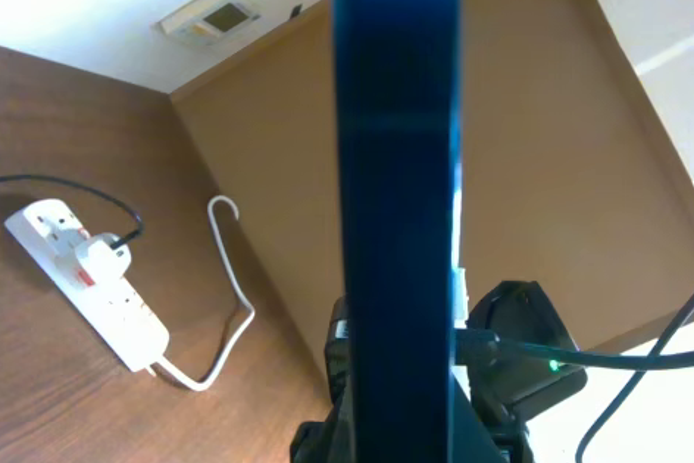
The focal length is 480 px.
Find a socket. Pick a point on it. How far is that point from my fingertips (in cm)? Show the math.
Where the fingertips would meet: pixel (403, 385), depth ≈ 9.5 cm
Socket: pixel (46, 228), depth ≈ 47.8 cm
Forward = object depth - fingertip depth = 47.8 - 9.5 = 38.3 cm
Right of the fingertips ≈ -36.5 cm
Down from the fingertips ≈ -2.2 cm
Distance = sqrt(forward^2 + right^2 + down^2) = sqrt(38.3^2 + (-36.5)^2 + (-2.2)^2) = 53.0 cm
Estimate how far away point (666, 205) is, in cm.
82.2
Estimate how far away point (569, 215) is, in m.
0.847
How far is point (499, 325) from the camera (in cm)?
27.4
